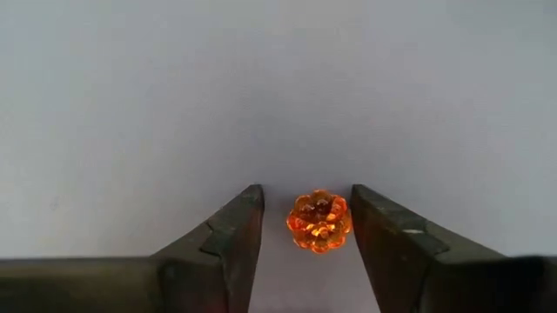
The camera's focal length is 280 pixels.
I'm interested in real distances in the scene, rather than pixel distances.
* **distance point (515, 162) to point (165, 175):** 118 mm
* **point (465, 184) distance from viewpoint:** 97 mm
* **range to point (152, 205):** 93 mm
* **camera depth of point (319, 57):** 84 mm
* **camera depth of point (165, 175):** 91 mm
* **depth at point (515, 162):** 96 mm
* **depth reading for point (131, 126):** 87 mm
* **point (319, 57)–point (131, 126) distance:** 61 mm
